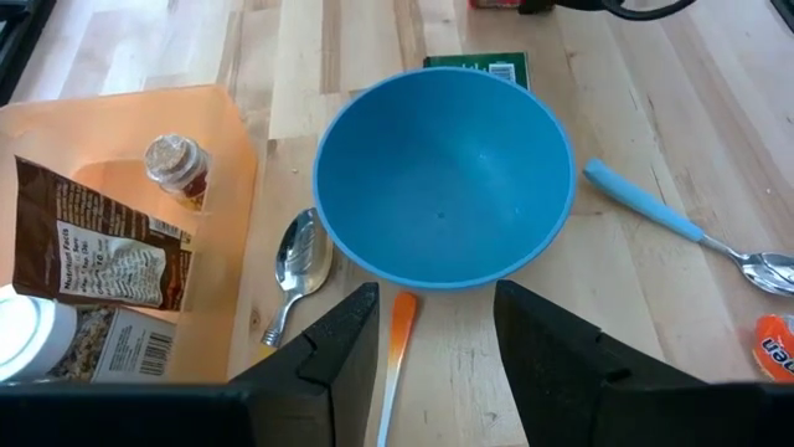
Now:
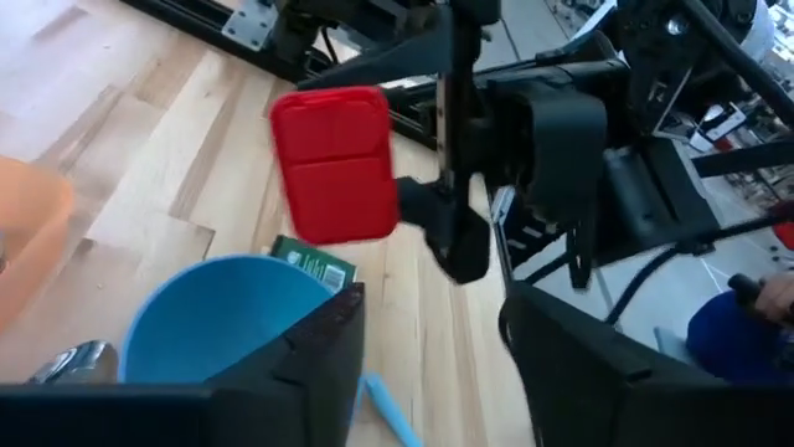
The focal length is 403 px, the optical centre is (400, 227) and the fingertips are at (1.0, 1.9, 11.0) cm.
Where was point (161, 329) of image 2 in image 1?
[344, 180]
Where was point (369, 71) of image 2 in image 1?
out of view
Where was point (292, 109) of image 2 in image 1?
out of view
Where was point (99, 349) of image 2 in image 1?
[310, 214]
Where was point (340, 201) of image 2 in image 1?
out of view
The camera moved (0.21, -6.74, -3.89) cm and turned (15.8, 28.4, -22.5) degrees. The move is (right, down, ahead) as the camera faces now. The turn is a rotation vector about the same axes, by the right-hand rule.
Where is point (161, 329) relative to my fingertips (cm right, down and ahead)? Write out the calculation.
In image 1: (344, 180)
Lens distortion: small
With the camera's turn undone = (344, 180) rotated by (-15.8, -28.4, 22.5) degrees = (115, 226)
Parallax in y = 226 − 329 = -103 px
Pixels from centre = 226 − 227 = -1 px
Depth = (focal length × move down − pixels from centre × move ahead) ÷ parallax = (403 × (-6.74) − (-1) × (-3.89)) ÷ (-103) = (-2716.22 − 3.89) ÷ (-103) = -2720.11 ÷ (-103) = 26.4 cm
Right of the camera ≈ -15.8 cm
Down from the camera ≈ 6.8 cm
From the fingertips = (right, down, depth) − fingertips = (-15.8, 6.8, 26.4) − (1.0, 1.9, 11.0) = (-16.8, 4.9, 15.4) cm
Between the fingers? no
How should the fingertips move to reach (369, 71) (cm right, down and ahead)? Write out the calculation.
In image 1: out of view, so can't triangulate
Depth ≈ 19.2 cm
Right of the camera = (x − centre x) × depth ÷ focal length = (369 − 400) × 19.2 ÷ 403 = -1.5 cm
Down from the camera = (y − centre y) × depth ÷ focal length = (71 − 227) × 19.2 ÷ 403 = -7.4 cm
From the fingertips = (right, down, depth) − fingertips = (-1.5, -7.4, 19.2) − (1.0, 1.9, 11.0) = (-2.5, -9.3, 8.2) cm
Between the fingers? no
